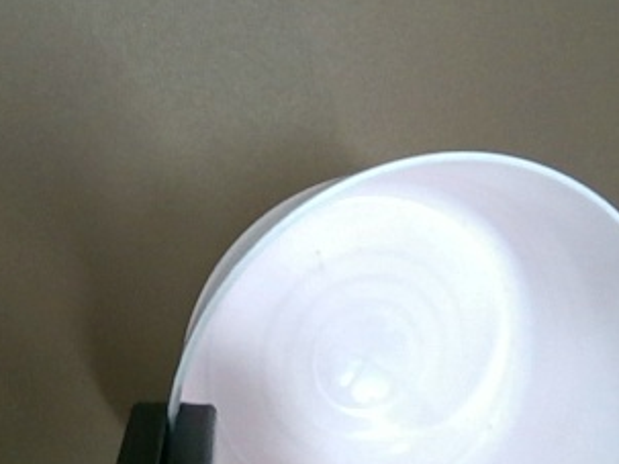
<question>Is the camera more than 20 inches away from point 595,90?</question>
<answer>no</answer>
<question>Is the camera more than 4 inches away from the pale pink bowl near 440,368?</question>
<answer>yes</answer>
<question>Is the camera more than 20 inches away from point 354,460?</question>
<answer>no</answer>
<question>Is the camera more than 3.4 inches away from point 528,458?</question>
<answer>yes</answer>
